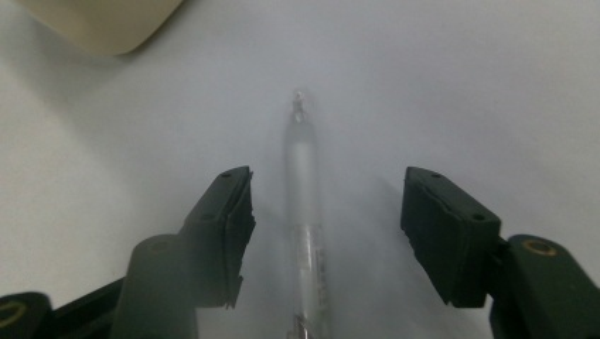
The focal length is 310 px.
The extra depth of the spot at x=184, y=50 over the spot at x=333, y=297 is 2.6 centimetres.
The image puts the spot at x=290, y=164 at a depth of 12.3 centimetres.
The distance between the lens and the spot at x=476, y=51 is 12.8 centimetres.
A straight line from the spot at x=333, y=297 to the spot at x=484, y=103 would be 9.7 centimetres long.
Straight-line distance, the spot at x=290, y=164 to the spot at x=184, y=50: 7.2 centimetres.
